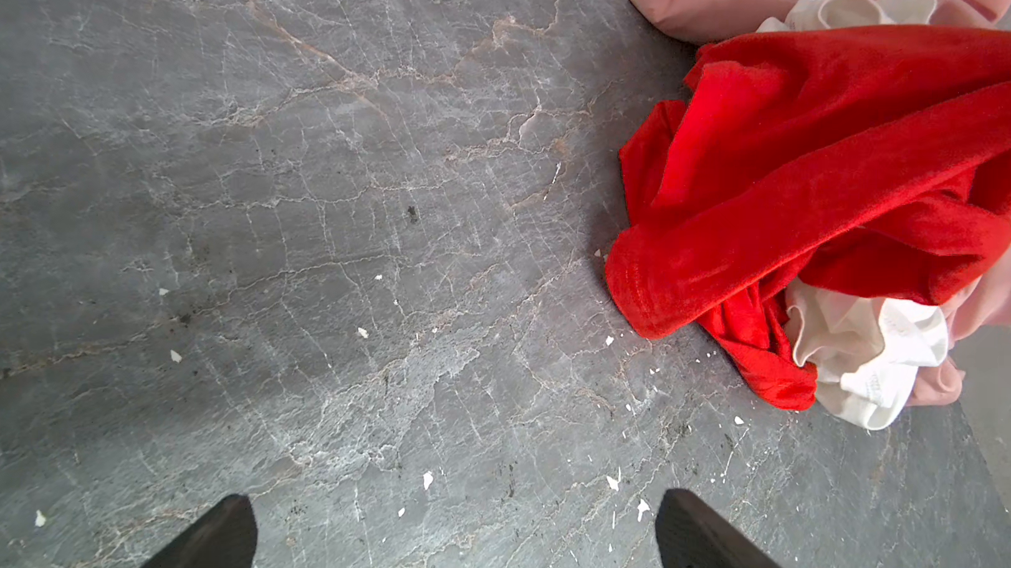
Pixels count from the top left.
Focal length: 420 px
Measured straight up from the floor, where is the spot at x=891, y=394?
About 53 millimetres
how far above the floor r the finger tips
About 96 millimetres
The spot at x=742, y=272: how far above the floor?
About 72 millimetres
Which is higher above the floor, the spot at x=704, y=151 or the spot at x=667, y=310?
The spot at x=704, y=151
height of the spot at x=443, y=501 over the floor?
About 0 millimetres
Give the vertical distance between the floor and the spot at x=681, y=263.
About 47 millimetres
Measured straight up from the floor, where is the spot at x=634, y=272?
About 23 millimetres
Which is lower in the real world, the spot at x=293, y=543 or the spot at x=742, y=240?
The spot at x=293, y=543
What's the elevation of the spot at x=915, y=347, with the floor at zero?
About 82 millimetres
